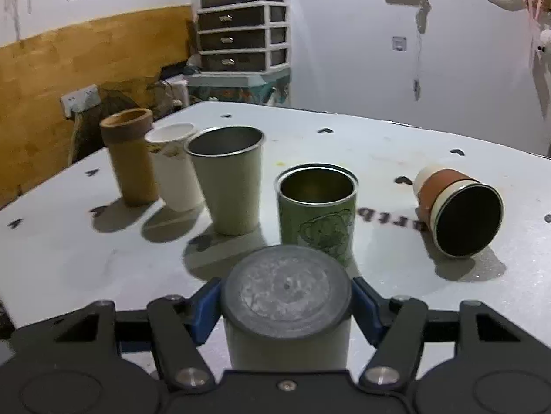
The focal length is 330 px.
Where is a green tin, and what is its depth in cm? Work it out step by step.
Pixel: (327, 186)
Opposite edges: (278, 210), (354, 216)
Apparent span = √((354 − 278)² + (216 − 210)²) = 76 px
Actual span ≈ 6.5 cm
Depth = focal length × actual span / apparent span = 330 × 6.5 / 76 = 28.2 cm
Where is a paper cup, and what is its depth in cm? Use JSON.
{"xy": [460, 210], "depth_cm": 28.8}
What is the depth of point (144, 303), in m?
0.27
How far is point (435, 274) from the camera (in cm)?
28.5
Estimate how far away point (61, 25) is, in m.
0.84
